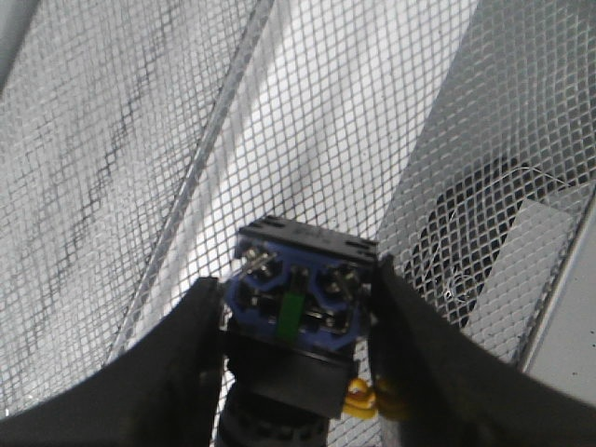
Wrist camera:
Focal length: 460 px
**Question:** checking depth order, point (319, 376) or point (122, 182) nearer the camera?
**Answer:** Point (319, 376).

**Question:** Q: distance between point (444, 96) and point (394, 98)? In cm, please.
**Answer:** 2.6 centimeters.

**Question:** Report the depth value at point (444, 96). In cm, please.
**Answer:** 23.7 centimeters.

**Question:** How far from the camera would you say point (62, 209) is? In cm, please.
**Answer:** 23.8 centimeters.

**Question:** How far is point (122, 182) to point (62, 209)? In cm, please.
**Answer:** 3.3 centimeters.

**Question:** I'd like the distance from the camera to point (394, 98). In cm, please.
**Answer:** 23.8 centimeters.

**Question:** Please compute the straight-line distance between point (60, 169) and point (125, 291). In cm, please.
**Answer:** 7.2 centimeters.

